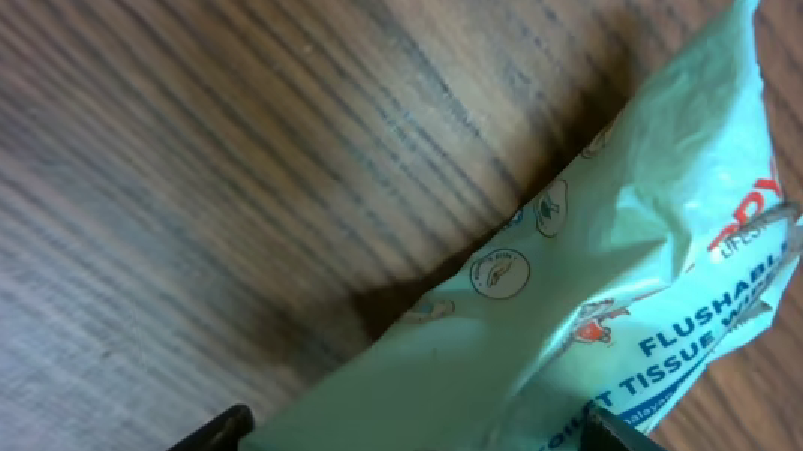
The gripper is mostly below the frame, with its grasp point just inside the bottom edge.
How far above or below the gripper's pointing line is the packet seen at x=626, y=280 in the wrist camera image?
Up: 1.2 inches.
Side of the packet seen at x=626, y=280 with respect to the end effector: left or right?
Right.
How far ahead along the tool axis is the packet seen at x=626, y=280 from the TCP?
0.3 inches.
